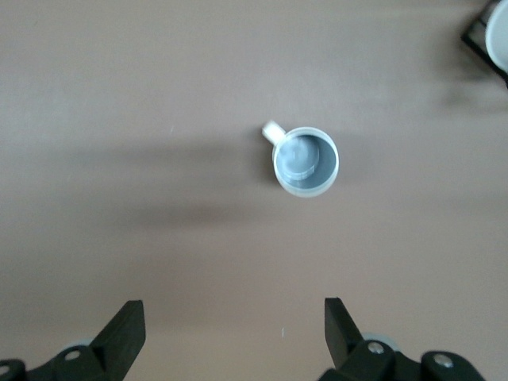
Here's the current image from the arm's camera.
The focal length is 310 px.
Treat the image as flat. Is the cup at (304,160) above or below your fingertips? Above.
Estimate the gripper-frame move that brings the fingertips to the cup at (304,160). 87 mm right, 71 mm up, 313 mm forward.
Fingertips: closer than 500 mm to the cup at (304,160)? Yes.
